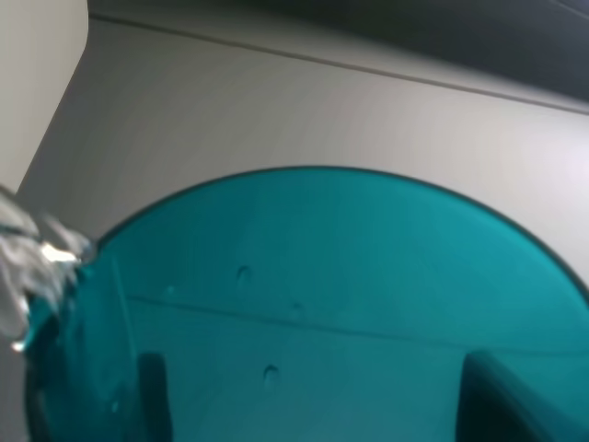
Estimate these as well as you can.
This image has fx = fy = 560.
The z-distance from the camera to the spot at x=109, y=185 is 56.4 cm.
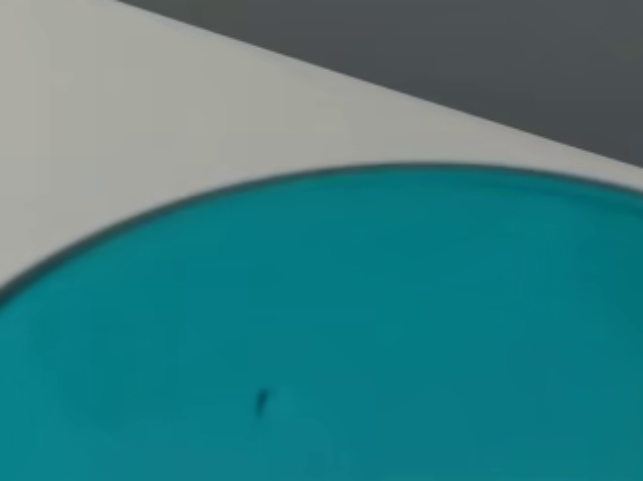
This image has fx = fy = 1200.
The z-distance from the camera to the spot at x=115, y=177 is 28.6 cm.
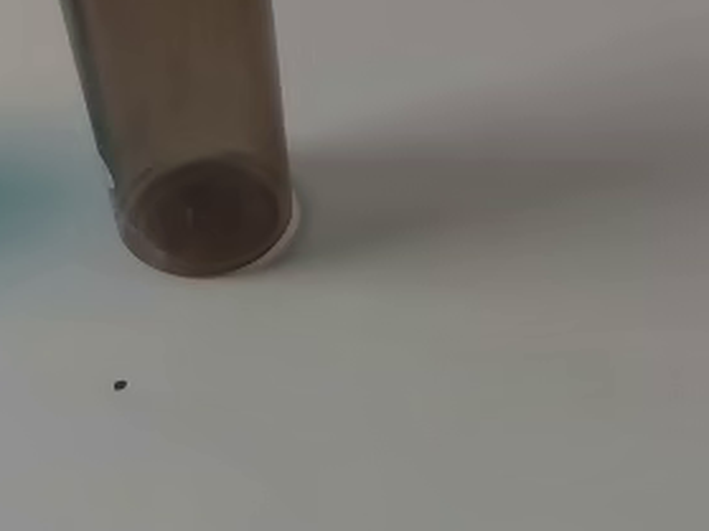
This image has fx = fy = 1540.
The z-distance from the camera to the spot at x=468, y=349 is 49.3 cm.
